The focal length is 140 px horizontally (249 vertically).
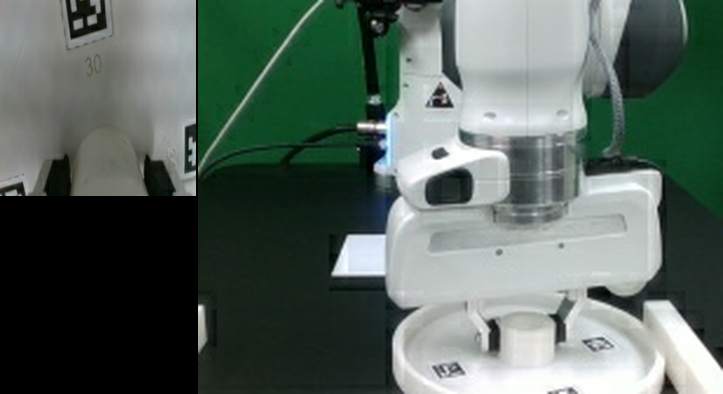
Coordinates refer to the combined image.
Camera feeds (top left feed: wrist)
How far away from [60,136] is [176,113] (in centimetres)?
7.4

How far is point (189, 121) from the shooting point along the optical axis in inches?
3.55

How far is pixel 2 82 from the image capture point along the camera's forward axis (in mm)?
80

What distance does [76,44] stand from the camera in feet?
0.257

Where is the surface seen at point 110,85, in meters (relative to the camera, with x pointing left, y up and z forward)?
(-0.007, 0.004, 0.083)

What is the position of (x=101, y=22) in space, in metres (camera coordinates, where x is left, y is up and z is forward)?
(-0.001, 0.023, 0.077)

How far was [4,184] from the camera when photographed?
0.091 m

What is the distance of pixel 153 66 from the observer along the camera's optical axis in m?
0.082

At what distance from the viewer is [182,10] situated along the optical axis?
78 millimetres

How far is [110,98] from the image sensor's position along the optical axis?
0.278 feet

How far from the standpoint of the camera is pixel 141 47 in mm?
80

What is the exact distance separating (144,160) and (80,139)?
4.2cm

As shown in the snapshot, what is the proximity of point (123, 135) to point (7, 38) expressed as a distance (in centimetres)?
7.3

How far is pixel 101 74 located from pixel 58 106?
0.028 meters
